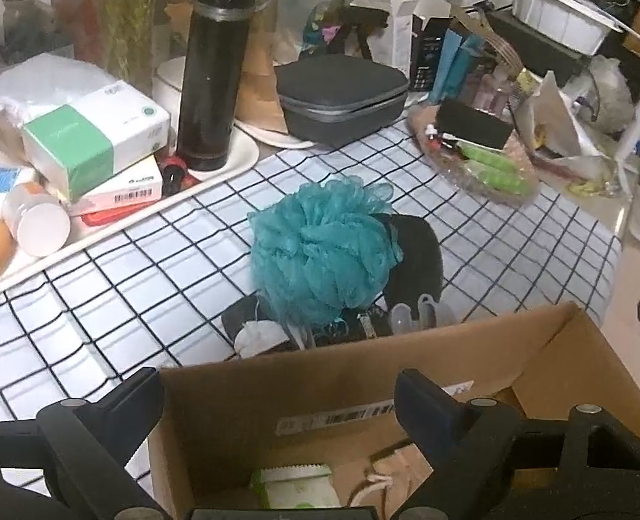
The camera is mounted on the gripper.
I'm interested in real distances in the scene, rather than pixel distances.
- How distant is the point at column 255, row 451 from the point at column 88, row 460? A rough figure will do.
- 8 in
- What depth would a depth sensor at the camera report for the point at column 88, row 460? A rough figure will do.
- 3 in
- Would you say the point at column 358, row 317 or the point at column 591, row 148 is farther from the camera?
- the point at column 591, row 148
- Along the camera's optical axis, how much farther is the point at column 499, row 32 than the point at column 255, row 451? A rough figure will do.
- 23 in
